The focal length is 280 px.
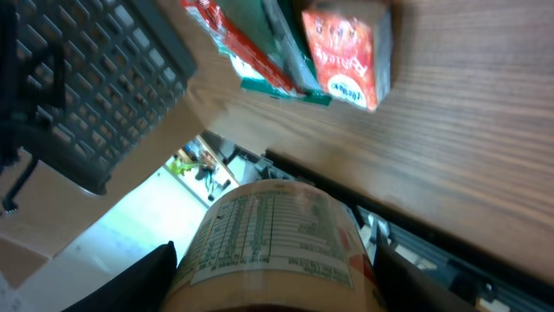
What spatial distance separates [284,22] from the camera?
22.3cm

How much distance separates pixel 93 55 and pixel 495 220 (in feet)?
1.723

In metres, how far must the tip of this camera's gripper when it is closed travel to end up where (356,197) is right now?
0.345

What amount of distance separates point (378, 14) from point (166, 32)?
1.306ft

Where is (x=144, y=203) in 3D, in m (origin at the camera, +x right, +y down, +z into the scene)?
(-1.258, 0.462, 2.703)

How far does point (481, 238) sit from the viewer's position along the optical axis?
0.905ft

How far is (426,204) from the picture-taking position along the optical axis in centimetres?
30.3

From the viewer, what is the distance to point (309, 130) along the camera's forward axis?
0.377 m

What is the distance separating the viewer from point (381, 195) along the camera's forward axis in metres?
0.364

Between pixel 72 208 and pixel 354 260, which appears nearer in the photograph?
pixel 354 260

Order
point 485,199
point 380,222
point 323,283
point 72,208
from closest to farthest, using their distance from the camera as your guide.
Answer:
point 323,283 → point 485,199 → point 380,222 → point 72,208

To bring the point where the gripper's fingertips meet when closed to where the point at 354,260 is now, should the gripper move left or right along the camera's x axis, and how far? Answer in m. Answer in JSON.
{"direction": "right", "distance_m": 0.022}

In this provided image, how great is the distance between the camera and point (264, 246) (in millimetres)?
73

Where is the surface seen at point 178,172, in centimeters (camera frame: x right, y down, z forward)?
(-90.2, 15.7, 265.1)

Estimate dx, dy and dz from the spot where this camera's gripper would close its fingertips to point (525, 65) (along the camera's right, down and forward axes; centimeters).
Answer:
(12.8, -8.1, 4.7)

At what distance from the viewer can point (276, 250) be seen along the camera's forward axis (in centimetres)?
7.1

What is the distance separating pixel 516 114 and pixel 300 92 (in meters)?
0.173

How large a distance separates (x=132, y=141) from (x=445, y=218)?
0.468 metres

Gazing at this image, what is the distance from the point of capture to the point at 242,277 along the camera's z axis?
0.065 meters

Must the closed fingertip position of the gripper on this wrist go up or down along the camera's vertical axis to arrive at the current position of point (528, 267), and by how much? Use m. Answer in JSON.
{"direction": "down", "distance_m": 0.068}

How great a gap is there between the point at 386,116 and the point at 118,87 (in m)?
0.400

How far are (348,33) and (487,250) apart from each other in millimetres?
267

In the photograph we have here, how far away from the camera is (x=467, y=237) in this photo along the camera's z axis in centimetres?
29.1

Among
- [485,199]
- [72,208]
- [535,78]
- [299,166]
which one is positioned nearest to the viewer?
[535,78]

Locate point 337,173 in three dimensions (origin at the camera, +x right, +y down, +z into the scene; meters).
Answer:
(0.094, 0.027, 0.419)

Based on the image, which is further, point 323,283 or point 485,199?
point 485,199

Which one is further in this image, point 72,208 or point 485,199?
point 72,208
